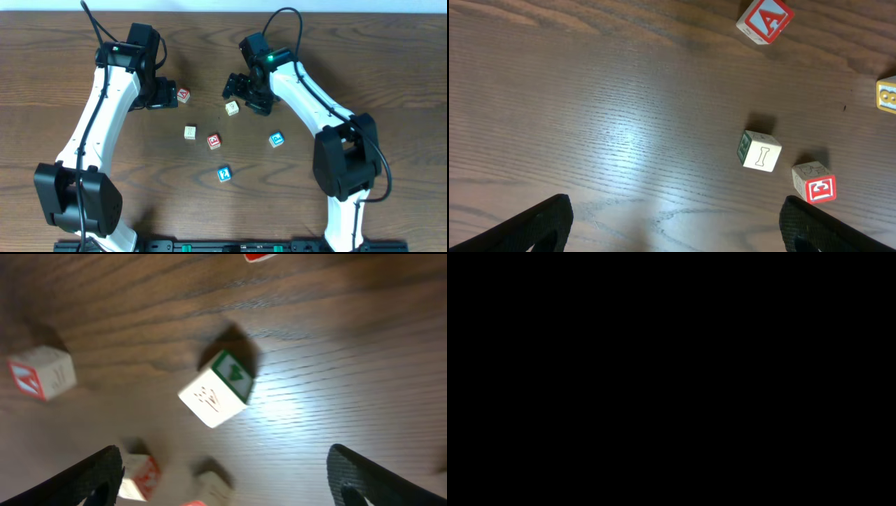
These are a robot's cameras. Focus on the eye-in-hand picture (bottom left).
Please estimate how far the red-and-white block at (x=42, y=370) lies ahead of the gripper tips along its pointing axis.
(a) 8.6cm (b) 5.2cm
a

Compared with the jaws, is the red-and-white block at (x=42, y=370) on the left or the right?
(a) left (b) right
a

